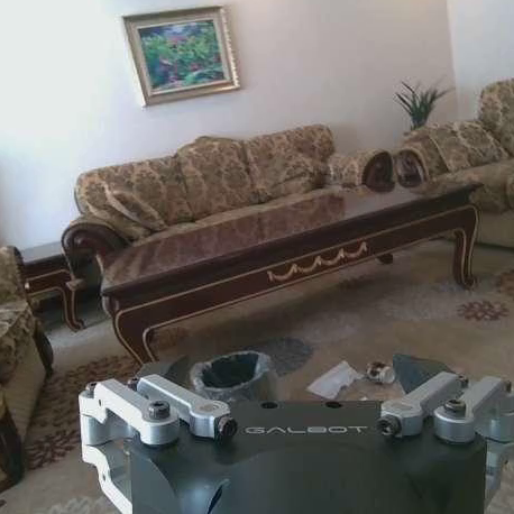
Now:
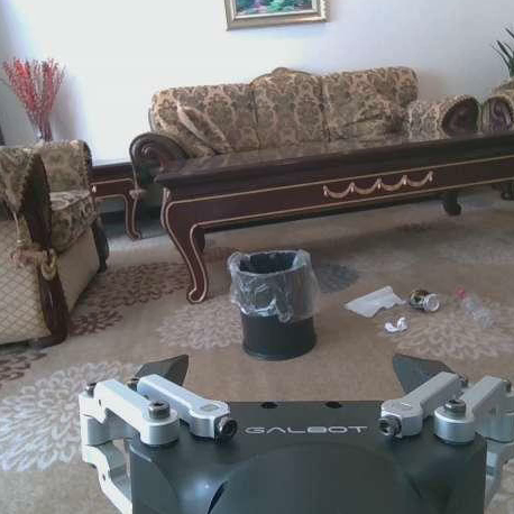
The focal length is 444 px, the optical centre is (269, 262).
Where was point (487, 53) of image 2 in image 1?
[390, 104]
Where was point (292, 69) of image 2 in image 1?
[214, 136]
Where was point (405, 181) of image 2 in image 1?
[343, 254]
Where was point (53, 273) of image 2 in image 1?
[2, 410]
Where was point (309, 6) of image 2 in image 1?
[222, 77]
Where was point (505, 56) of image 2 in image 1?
[406, 106]
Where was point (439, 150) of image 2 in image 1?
[368, 222]
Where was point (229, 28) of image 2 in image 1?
[147, 104]
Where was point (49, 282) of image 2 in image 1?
[0, 422]
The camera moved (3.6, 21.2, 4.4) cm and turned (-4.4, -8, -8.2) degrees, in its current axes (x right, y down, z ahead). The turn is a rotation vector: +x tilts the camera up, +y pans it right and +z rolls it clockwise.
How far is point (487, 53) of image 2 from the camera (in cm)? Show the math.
Match in image 1: (390, 104)
Lens distortion: small
Corrected for the turn = (390, 104) rotated by (4.4, 8, 8.2) degrees = (491, 80)
Shift in y = 80 - 53 = 27 px
Pixels from centre = 80 - 262 = -182 px
Depth = (focal length * move down - pixels from centre * move ahead) / shift = (444 * 21.2 - (-182) * 4.4) / 27 = (9412.8 - (-800.8)) / 27 = 10213.6 / 27 = 378.3 cm
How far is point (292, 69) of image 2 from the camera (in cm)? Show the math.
Match in image 1: (214, 136)
Lens distortion: small
Corrected for the turn = (214, 136) rotated by (4.4, 8, 8.2) degrees = (297, 97)
Shift in y = 97 - 69 = 28 px
Pixels from centre = 97 - 262 = -165 px
Depth = (focal length * move down - pixels from centre * move ahead) / shift = (444 * 21.2 - (-165) * 4.4) / 28 = (9412.8 - (-726)) / 28 = 10138.8 / 28 = 362.1 cm
